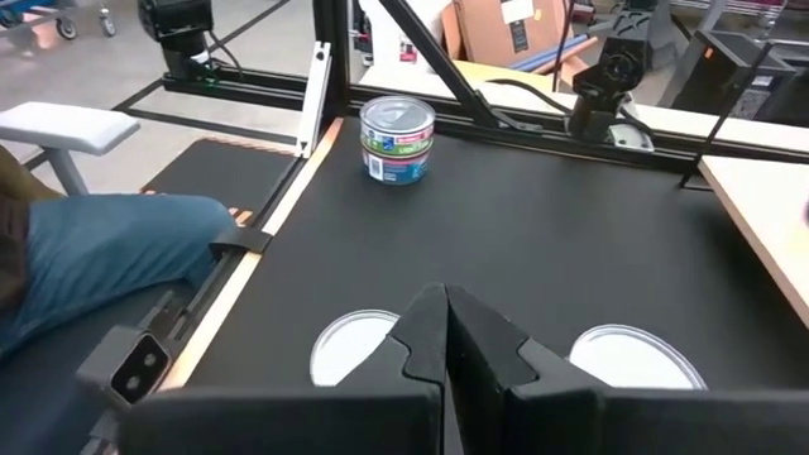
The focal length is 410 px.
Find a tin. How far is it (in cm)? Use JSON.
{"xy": [352, 335], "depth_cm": 31.6}
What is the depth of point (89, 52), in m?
2.71
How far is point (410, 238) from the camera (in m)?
0.44
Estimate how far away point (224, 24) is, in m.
3.13
